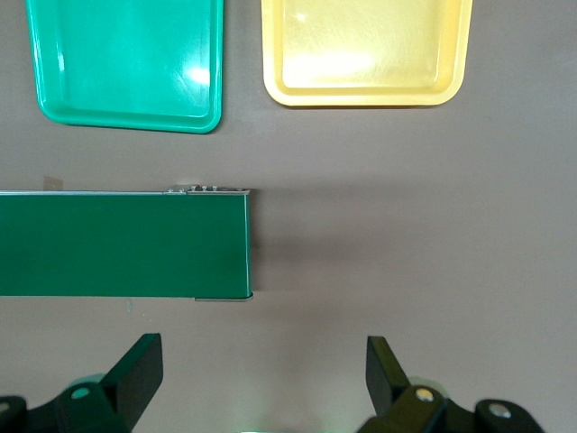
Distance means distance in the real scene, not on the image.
Distance, the spot at pixel (x=46, y=280) to the spot at pixel (x=410, y=127)? A rough figure will do.

56 cm

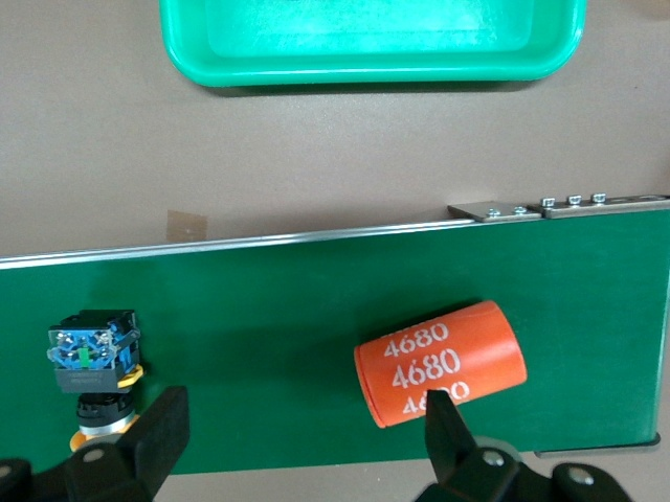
Distance, the spot at pixel (x=305, y=361) to the spot at pixel (x=186, y=154)? A rough figure will do.

16 cm

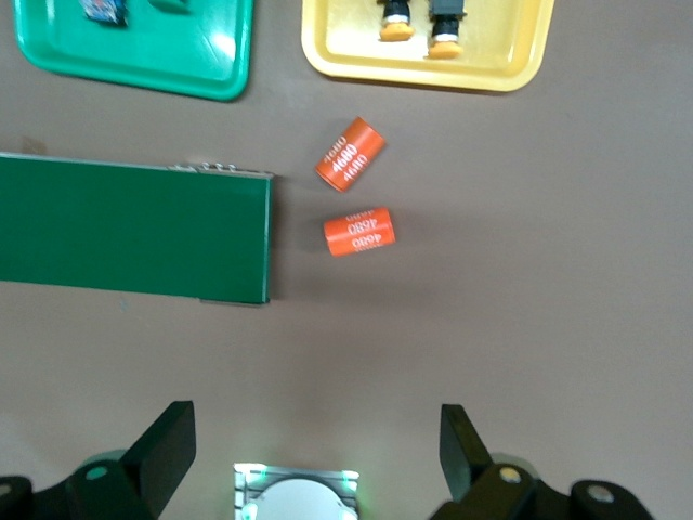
Distance, the spot at pixel (x=378, y=27) to the spot at pixel (x=414, y=104)? A rough figure will do.

9 cm

